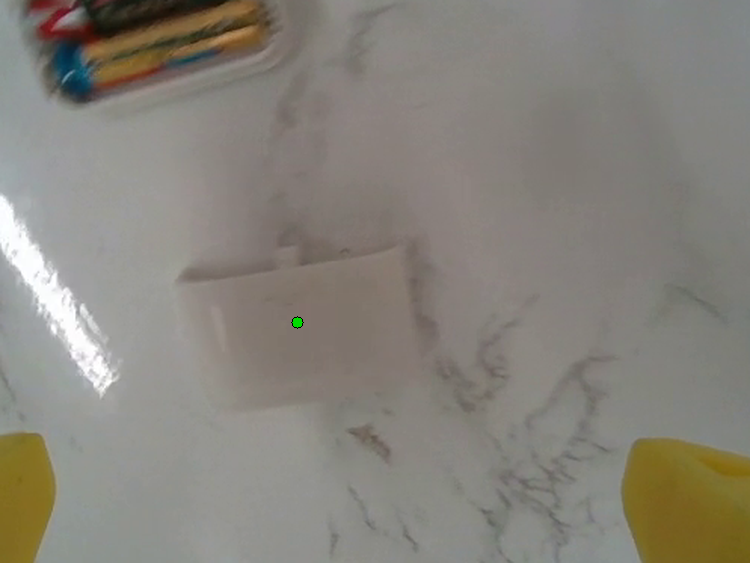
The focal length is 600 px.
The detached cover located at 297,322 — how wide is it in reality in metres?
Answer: 0.056 metres
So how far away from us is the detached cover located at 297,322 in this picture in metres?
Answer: 0.148 metres
